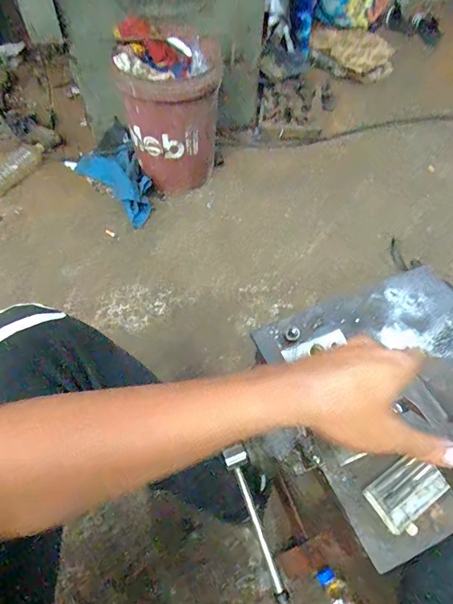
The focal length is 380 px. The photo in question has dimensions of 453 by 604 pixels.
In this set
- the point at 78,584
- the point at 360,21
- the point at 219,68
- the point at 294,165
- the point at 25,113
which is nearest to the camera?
the point at 78,584

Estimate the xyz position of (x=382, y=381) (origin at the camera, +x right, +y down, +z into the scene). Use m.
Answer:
(0.109, 0.055, 0.266)

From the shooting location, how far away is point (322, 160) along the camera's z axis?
1.38 meters

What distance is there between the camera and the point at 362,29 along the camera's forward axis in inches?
70.42

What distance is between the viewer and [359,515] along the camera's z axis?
19.07 inches

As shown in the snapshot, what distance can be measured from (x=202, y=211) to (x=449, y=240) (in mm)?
792

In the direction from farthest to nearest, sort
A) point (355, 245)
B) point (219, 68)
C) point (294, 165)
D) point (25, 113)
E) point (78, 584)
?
point (25, 113)
point (294, 165)
point (355, 245)
point (219, 68)
point (78, 584)

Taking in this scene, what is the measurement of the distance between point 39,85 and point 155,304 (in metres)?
1.04

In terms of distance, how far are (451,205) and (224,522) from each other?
118.6 centimetres

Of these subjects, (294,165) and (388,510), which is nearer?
(388,510)

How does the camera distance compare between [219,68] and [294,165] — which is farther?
[294,165]

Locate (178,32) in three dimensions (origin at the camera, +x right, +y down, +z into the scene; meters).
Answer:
(-0.149, -0.833, 1.184)

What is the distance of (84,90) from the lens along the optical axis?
4.184ft

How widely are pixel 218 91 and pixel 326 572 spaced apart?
1.18 m

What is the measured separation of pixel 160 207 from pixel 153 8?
0.55 m

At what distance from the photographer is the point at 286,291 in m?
1.10

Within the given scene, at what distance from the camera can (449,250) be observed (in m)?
1.18

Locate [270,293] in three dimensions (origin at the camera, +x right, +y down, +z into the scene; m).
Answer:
(0.127, -0.023, 1.100)

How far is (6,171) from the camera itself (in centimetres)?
126.2

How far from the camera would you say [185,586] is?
0.74 metres

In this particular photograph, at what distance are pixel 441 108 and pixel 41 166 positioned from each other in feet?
5.17

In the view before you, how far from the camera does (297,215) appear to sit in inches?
48.50

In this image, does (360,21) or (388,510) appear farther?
(360,21)
